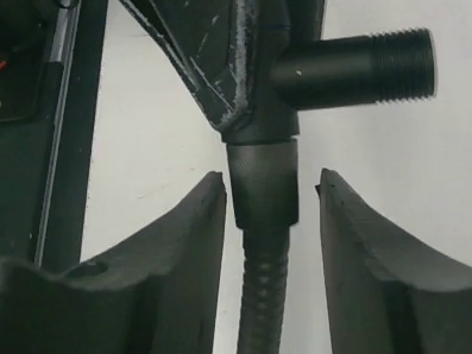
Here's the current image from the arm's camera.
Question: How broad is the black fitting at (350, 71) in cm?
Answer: 1.8

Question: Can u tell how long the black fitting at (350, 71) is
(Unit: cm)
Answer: 4.4

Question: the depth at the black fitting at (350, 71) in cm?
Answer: 12.5

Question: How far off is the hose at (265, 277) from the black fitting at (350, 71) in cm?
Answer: 6.4

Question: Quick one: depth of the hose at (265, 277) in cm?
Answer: 13.6

